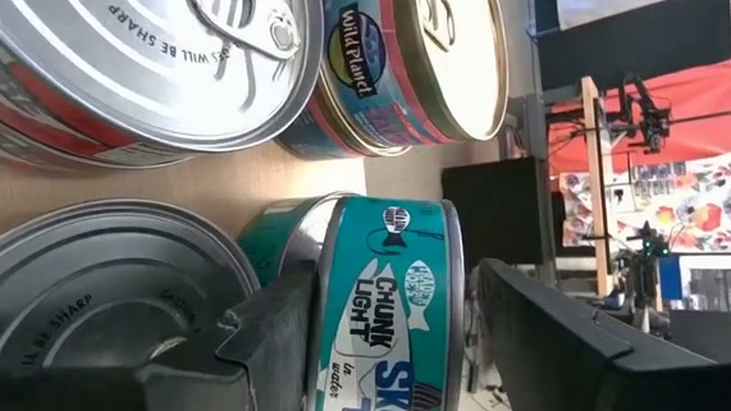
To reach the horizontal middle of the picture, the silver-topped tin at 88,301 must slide right.
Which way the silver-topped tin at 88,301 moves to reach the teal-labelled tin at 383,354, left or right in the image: right.
